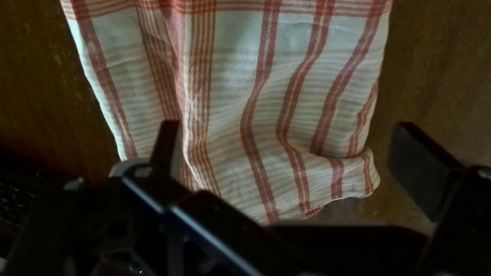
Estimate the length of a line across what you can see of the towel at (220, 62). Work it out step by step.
Real size ≈ 19.2 cm
Edges: (81, 62), (381, 62)
Size in the image = 381 - 81 = 300 px
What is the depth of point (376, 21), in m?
0.218
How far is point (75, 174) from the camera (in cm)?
45.0
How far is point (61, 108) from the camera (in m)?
0.380
